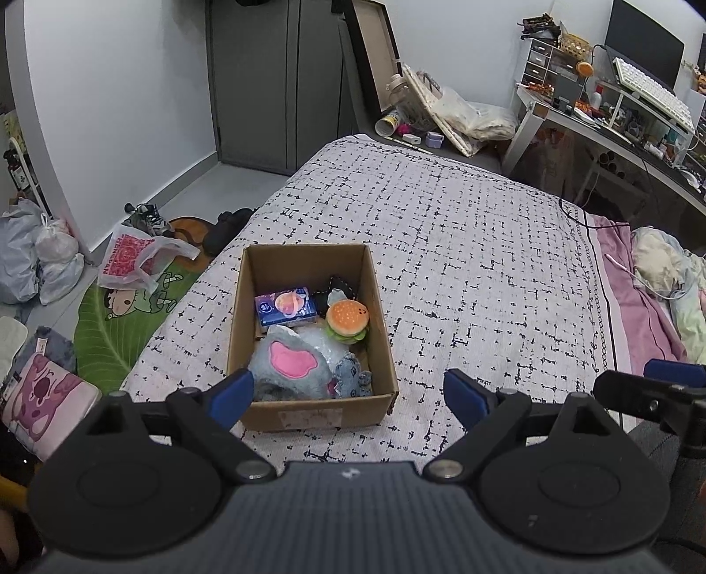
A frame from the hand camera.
Tell me the distance between the camera and pixel (256,536).
0.041 m

Give the depth of the blue tissue pack at (286,306) relative to the camera.
0.413 m

The small blue-grey plush at (351,378): less than 0.74 m from camera?
yes

Of the bed at (463,247) and pixel (355,259), which sits deeper in the scene?
the bed at (463,247)

What depth does the camera see the open cardboard box at (380,309) at?
0.340 m

